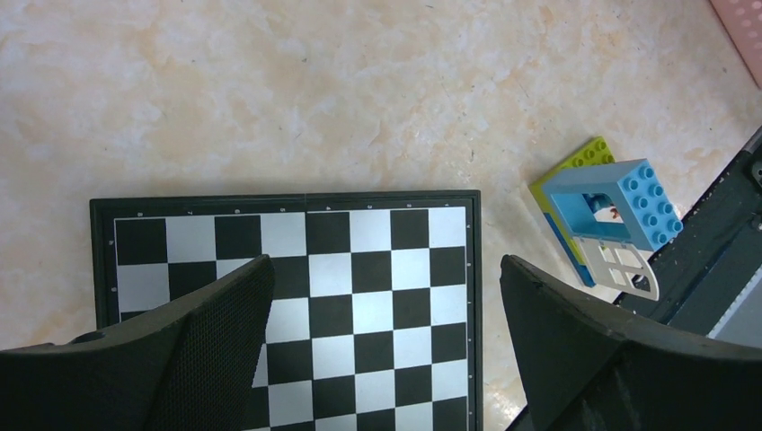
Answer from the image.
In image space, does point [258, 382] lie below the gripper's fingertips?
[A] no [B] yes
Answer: B
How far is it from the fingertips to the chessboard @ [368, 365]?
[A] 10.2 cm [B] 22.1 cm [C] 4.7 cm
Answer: B
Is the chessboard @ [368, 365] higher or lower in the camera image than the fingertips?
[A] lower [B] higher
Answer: A
